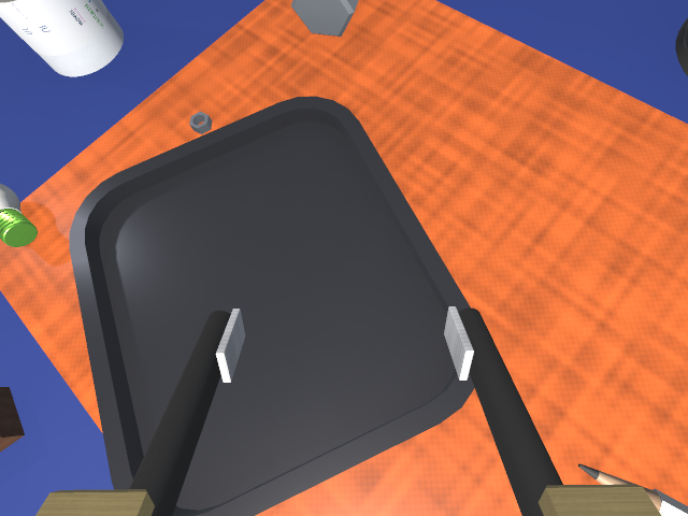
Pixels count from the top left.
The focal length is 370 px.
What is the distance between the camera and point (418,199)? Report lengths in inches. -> 6.8
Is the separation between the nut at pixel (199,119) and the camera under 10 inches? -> Yes
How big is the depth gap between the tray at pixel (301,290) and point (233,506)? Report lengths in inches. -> 1.3
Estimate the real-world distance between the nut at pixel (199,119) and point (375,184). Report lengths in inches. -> 4.2
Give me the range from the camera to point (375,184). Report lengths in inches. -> 6.6
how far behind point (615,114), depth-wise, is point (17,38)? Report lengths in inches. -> 2.6
